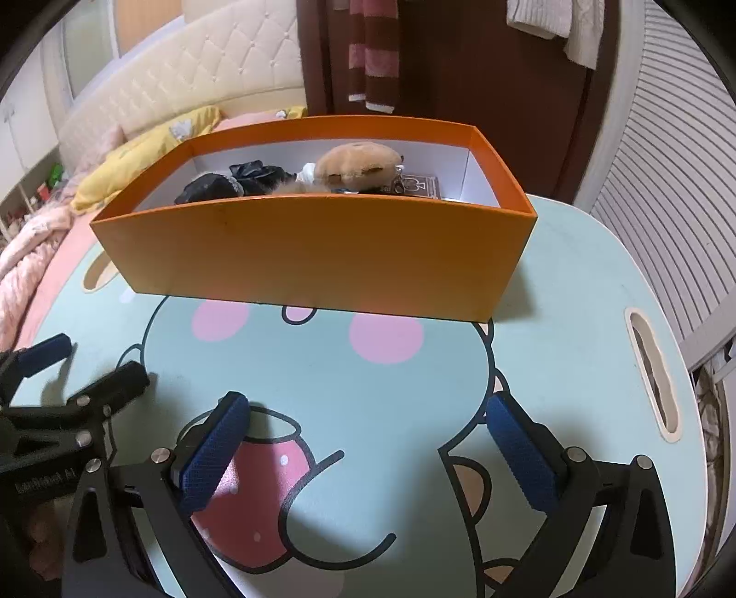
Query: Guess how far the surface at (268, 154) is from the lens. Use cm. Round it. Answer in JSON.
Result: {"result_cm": 19}
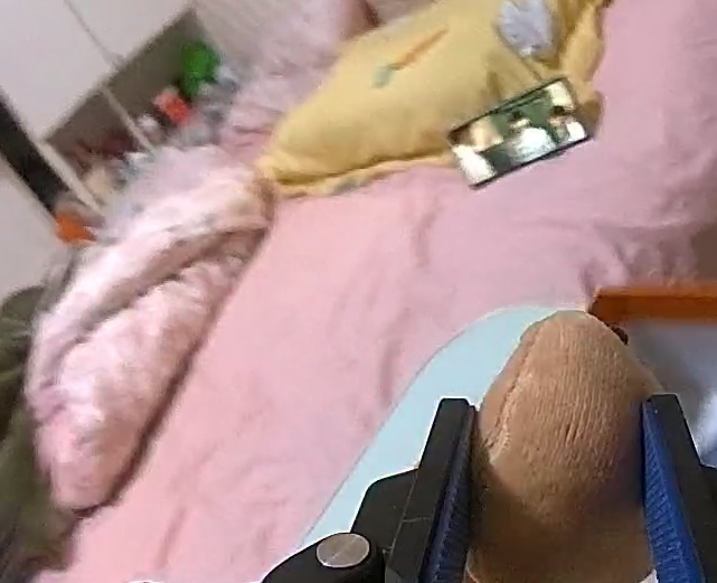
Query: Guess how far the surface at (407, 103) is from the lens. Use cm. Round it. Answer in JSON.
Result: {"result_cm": 83}
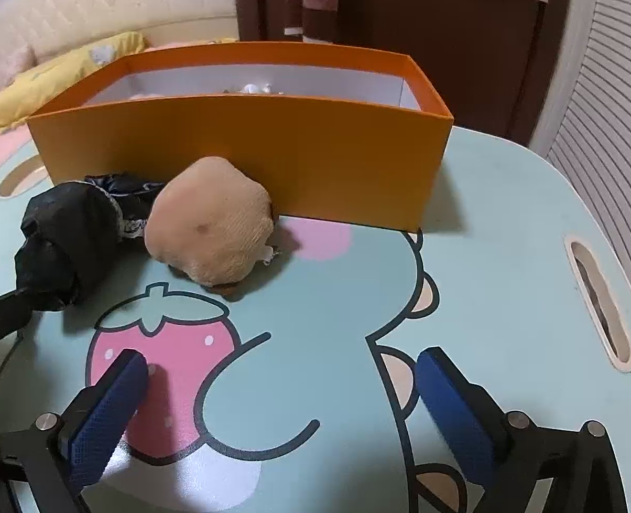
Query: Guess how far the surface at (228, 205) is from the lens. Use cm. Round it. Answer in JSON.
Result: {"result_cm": 13}
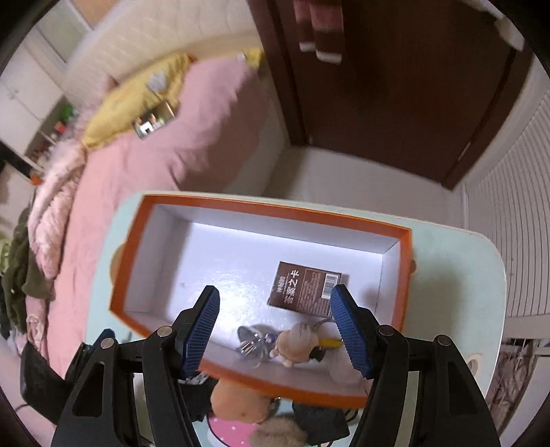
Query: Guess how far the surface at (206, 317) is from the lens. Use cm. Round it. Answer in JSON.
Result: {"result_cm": 9}
